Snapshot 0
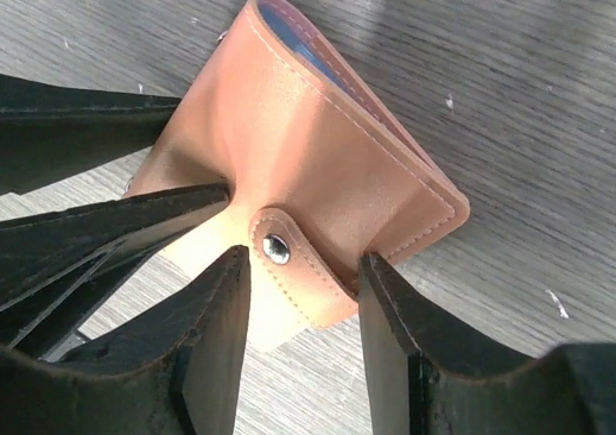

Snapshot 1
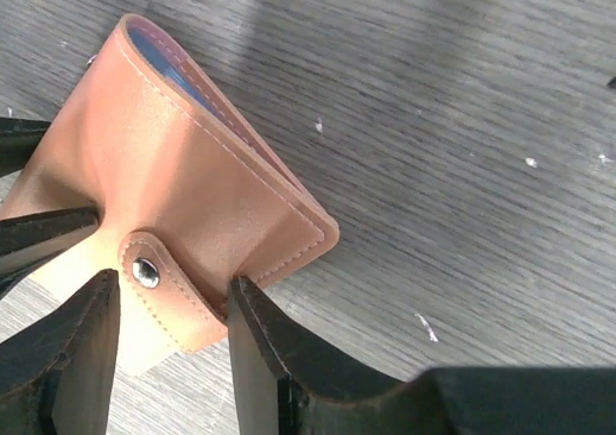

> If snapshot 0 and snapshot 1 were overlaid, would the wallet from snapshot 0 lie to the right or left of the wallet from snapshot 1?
right
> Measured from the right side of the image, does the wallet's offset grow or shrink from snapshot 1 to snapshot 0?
shrink
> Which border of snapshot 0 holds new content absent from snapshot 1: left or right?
left
